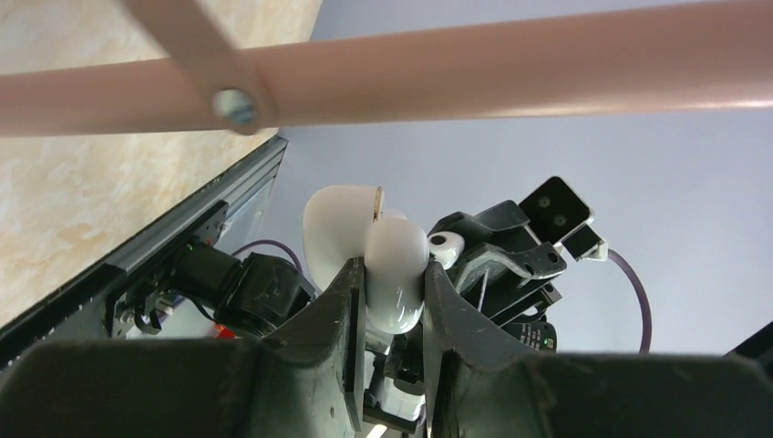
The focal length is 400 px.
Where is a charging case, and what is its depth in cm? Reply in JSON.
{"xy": [394, 265], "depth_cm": 12.7}
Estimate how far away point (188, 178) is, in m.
0.386
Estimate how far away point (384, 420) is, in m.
0.552
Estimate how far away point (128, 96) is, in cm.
7.0
